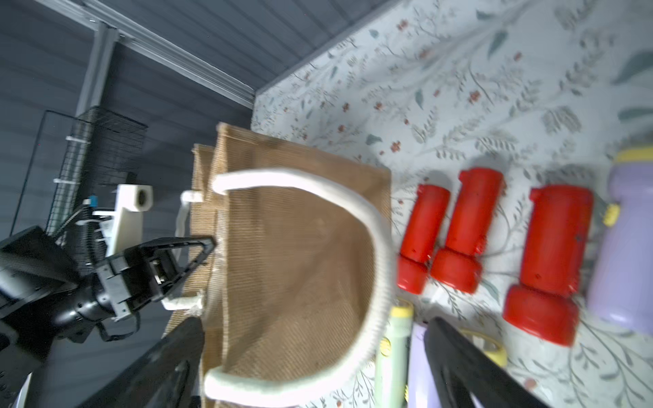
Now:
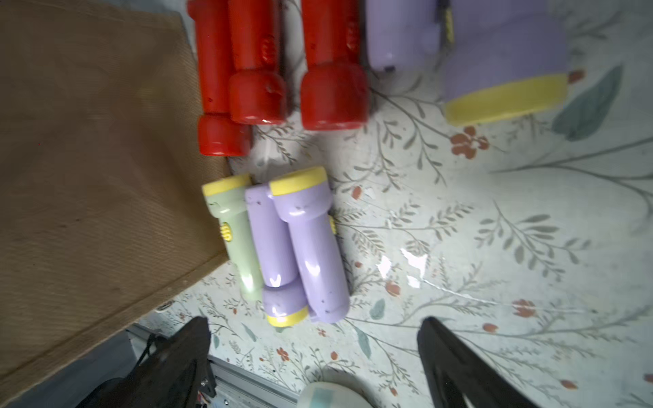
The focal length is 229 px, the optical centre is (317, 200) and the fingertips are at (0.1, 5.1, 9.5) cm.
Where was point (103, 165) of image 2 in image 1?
[337, 271]
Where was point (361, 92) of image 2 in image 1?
[571, 323]
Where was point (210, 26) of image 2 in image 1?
[428, 204]
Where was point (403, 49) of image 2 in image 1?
[637, 323]
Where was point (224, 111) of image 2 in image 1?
[419, 261]
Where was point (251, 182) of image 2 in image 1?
[414, 314]
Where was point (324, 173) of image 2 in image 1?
[505, 355]
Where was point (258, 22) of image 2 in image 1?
[478, 227]
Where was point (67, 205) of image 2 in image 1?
[320, 297]
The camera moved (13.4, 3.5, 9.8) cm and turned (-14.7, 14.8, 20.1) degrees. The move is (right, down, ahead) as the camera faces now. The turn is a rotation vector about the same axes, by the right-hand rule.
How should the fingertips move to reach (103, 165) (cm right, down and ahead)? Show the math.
In image 1: (337, 271)
Lens distortion: small
With the camera's turn undone = (337, 271) rotated by (14.7, -14.8, -20.1) degrees = (291, 210)
Shift in x = 291 - 103 = 188 px
Pixels from centre = 291 - 317 = -26 px
Depth = (focal length * move right - pixels from centre * move ahead) / shift = (229 * 13.4 - (-26) * 9.8) / 188 = (3068.6 - (-254.8)) / 188 = 3323.4 / 188 = 17.7 cm
Right of the camera = (x - centre x) * depth / focal length = (103 - 317) * 17.7 / 229 = -16.5 cm
Down from the camera = (y - centre y) * depth / focal length = (165 - 200) * 17.7 / 229 = -2.7 cm
From the fingertips = (right, down, depth) - fingertips = (-16.5, -2.7, 17.7) - (0.1, 5.1, 9.5) = (-16.6, -7.8, 8.2) cm
Would closing now pinch that exact spot? no
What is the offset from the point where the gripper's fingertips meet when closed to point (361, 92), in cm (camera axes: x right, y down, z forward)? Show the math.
In image 1: (571, 323)
Lens distortion: small
With the camera's turn undone = (571, 323) rotated by (14.7, -14.8, -20.1) degrees = (470, 179)
Shift in x = 470 - 361 = 109 px
Pixels from centre = 470 - 317 = 153 px
Depth = (focal length * move right - pixels from centre * move ahead) / shift = (229 * 13.4 - 153 * 9.8) / 109 = (3068.6 - 1499.4) / 109 = 1569.2 / 109 = 14.4 cm
Right of the camera ≈ 2.8 cm
Down from the camera ≈ -6.4 cm
From the fingertips = (right, down, depth) - fingertips = (2.8, -6.4, 14.4) - (0.1, 5.1, 9.5) = (2.7, -11.5, 4.9) cm
Would closing now pinch that exact spot? no
